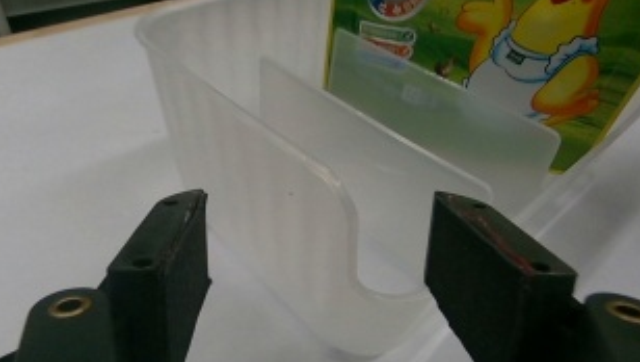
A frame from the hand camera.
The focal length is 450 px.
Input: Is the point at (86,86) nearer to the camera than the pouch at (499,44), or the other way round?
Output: The pouch at (499,44).
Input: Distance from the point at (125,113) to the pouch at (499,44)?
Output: 21.7cm.
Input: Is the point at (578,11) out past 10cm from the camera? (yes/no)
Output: Yes.
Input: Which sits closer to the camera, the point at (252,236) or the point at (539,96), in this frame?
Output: The point at (252,236).
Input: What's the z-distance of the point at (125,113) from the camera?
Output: 28.1cm.
